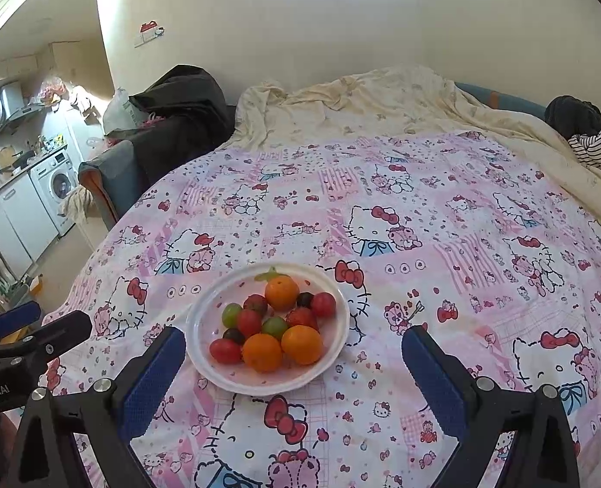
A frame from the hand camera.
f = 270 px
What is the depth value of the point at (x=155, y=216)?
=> 50.7 centimeters
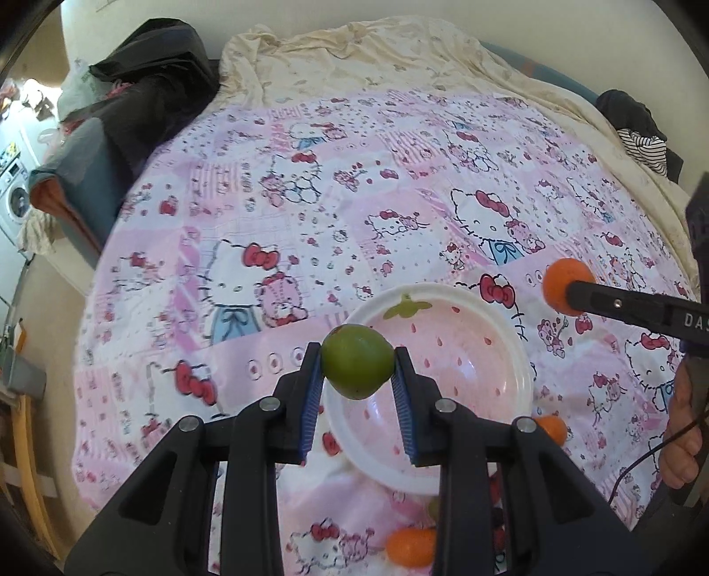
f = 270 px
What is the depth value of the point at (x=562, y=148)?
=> 51.5 centimeters
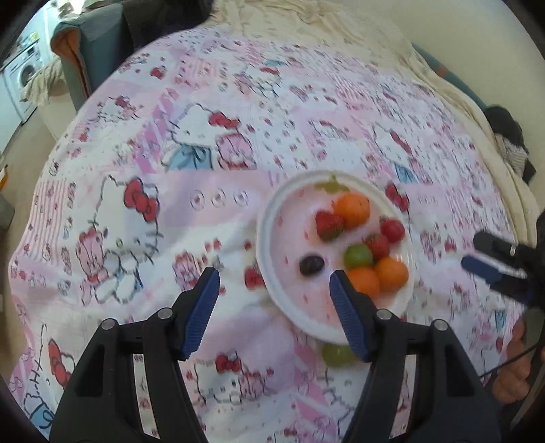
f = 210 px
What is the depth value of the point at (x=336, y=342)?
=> 15.7 centimeters
